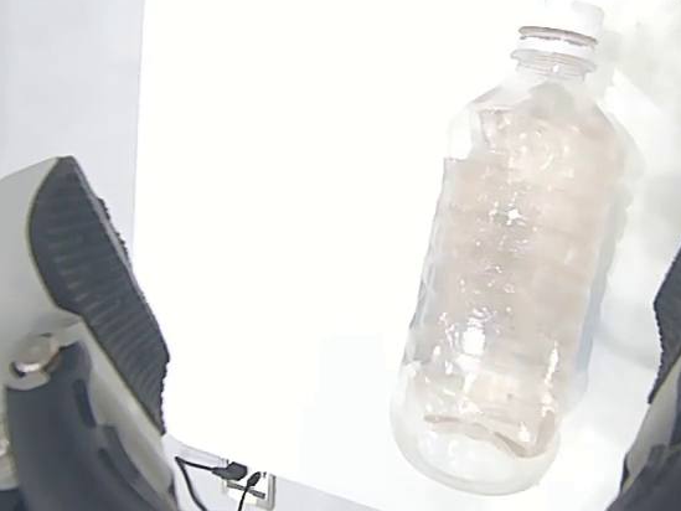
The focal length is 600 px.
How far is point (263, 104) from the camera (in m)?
0.306
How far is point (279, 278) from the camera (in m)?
0.308
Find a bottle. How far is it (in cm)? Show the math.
Pixel: (534, 161)
Endpoints: (466, 489), (567, 4)
Apparent size = √((567 - 466)² + (489 - 4)²) = 495 px
Physical size ≈ 18.0 cm
Distance = focal length · physical size / apparent size = 600 · 18.0 / 495 = 21.8 cm
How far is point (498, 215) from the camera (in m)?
0.213
